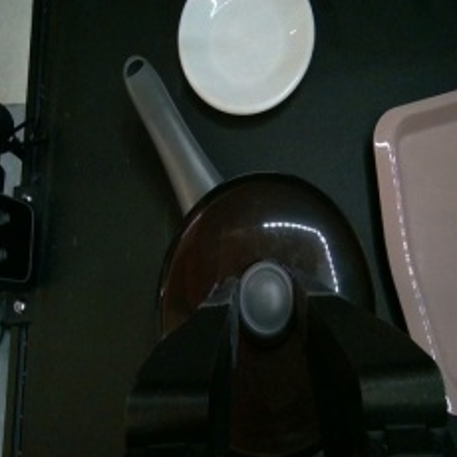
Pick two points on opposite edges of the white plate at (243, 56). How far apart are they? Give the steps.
Physical span: about 10.1 cm
Edges: (179, 57), (310, 57)
Span in pixels = 310 - 179 = 131 px
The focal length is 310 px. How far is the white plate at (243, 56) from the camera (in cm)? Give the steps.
Distance = focal length * physical span / span in pixels = 310 * 10.1 / 131 = 23.9 cm
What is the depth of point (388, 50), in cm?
24.0
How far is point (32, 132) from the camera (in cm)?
24.9
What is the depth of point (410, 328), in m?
0.195
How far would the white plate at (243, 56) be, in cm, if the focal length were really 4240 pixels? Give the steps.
Distance = focal length * physical span / span in pixels = 4240 * 10.1 / 131 = 326.9 cm
